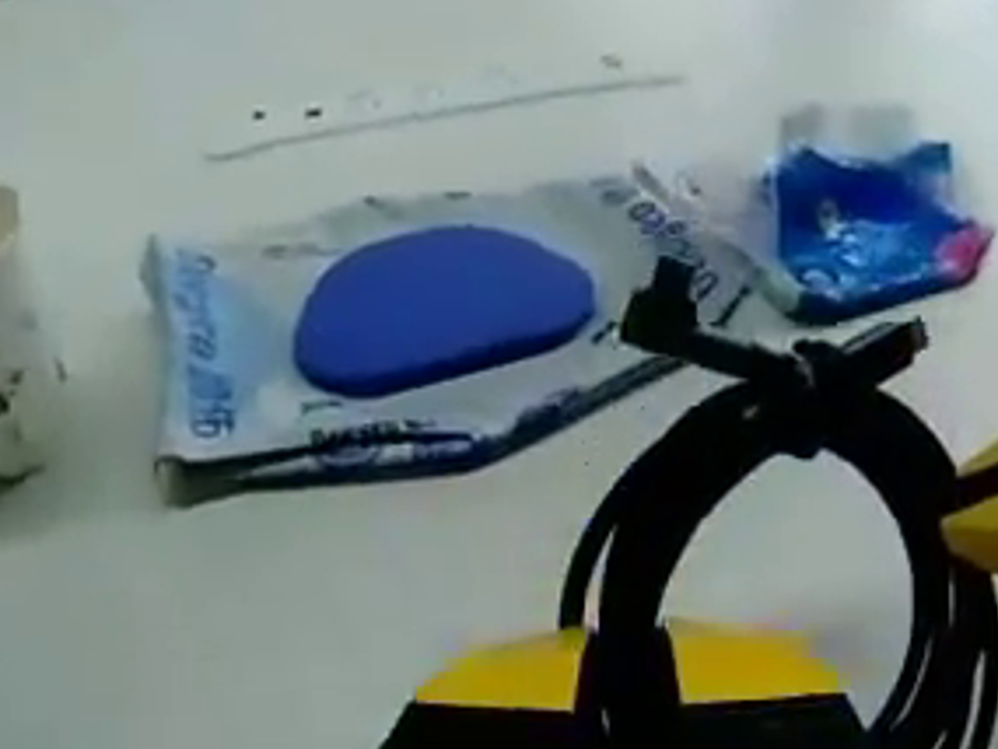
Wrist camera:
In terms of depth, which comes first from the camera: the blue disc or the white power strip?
The blue disc
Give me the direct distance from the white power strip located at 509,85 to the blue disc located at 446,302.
0.217 metres
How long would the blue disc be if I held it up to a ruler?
0.108 metres
